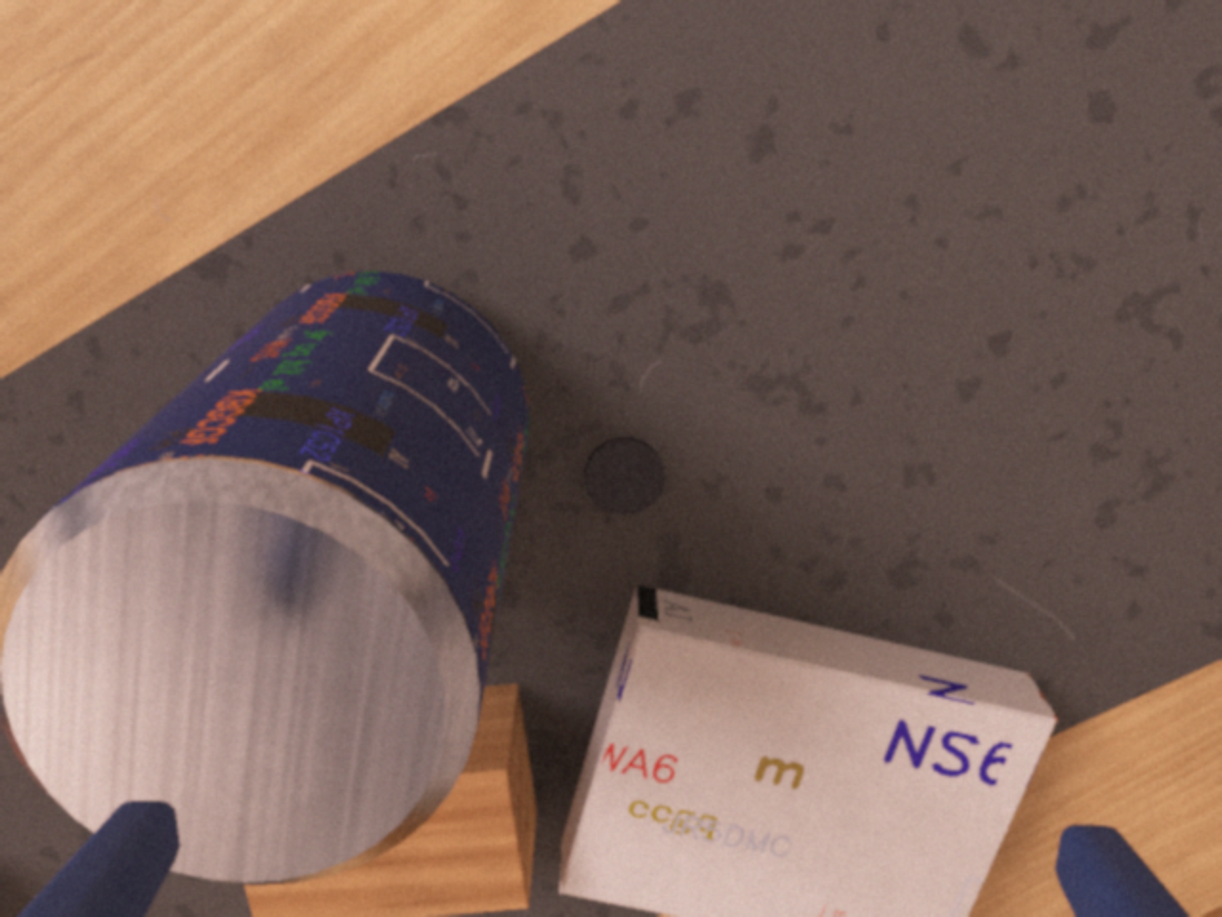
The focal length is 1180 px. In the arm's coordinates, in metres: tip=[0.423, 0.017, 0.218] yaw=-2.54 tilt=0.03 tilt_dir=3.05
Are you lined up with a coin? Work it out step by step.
Coin: pixel (625, 476)
Going straight down, the gripper lands at: (610, 410)
Offset right in the picture ≈ 0.004 m
Offset up in the picture ≈ -0.016 m
Picture right, in the arm's axes = (cos(yaw), sin(yaw)) = (cos(-2.54), sin(-2.54)) = (-0.824, -0.566)
Picture up, in the arm's axes = (-sin(yaw), cos(yaw)) = (0.566, -0.824)
Move = offset right × picture right + offset up × picture up = 0.004 × (-0.824, -0.566) + (-0.016) × (0.566, -0.824) = (-0.012, 0.011) m
Target = tip + move = (0.423, 0.017) + (-0.012, 0.011) = (0.411, 0.028) m
Length of the move = √((-0.012)² + 0.011²) = 0.016 m
Lined up (within 0.02 m)? 0.016 < 0.02, so yes
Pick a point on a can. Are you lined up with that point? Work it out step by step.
Can: pixel (279, 589)
Going straight down, the gripper lands at: (610, 410)
Offset right in the picture ≈ -0.043 m
Offset up in the picture ≈ 0.016 m, ignoring height (the point only appears below the landing spot because of the viewpoint)
Picture right, in the arm's axes = (cos(yaw), sin(yaw)) = (cos(-2.54), sin(-2.54)) = (-0.824, -0.566)
Picture up, in the arm's axes = (-sin(yaw), cos(yaw)) = (0.566, -0.824)
Move = offset right × picture right + offset up × picture up = -0.043 × (-0.824, -0.566) + 0.016 × (0.566, -0.824) = (0.044, 0.011) m
Target = tip + move = (0.423, 0.017) + (0.044, 0.011) = (0.467, 0.028) m
Length of the move = √(0.044² + 0.011²) = 0.045 m
Lined up (within 0.02 m)? 0.045 ≥ 0.02, so no
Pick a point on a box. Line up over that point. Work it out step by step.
Box: pixel (795, 770)
Going straight down, the gripper lands at: (610, 410)
Offset right in the picture ≈ 0.045 m
Offset up in the picture ≈ -0.082 m
Picture right, in the arm's axes = (cos(yaw), sin(yaw)) = (cos(-2.54), sin(-2.54)) = (-0.824, -0.566)
Picture up, in the arm's axes = (-sin(yaw), cos(yaw)) = (0.566, -0.824)
Move = offset right × picture right + offset up × picture up = 0.045 × (-0.824, -0.566) + (-0.082) × (0.566, -0.824) = (-0.083, 0.042) m
Target = tip + move = (0.423, 0.017) + (-0.083, 0.042) = (0.340, 0.059) m
Length of the move = √((-0.083)² + 0.042²) = 0.093 m
Lined up already (within 0.02 m)? 0.093 ≥ 0.02, so no
